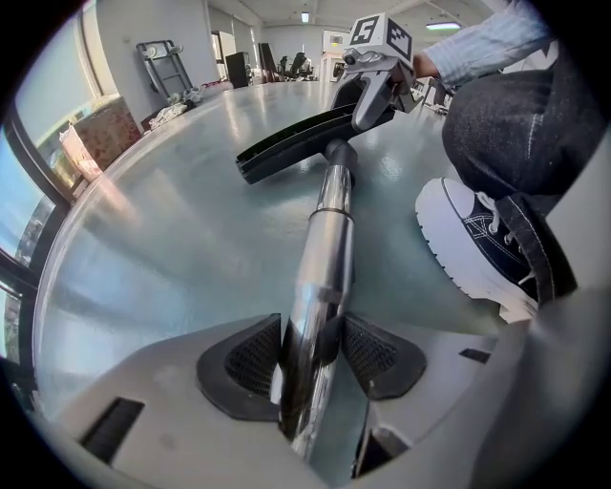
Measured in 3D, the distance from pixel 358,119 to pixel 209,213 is 8 inches.
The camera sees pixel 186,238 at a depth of 6 inches.
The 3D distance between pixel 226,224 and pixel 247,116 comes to 18 inches.
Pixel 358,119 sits 5 inches from the camera.
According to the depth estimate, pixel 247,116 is 14 inches from the camera.
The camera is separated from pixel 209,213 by 6 inches.
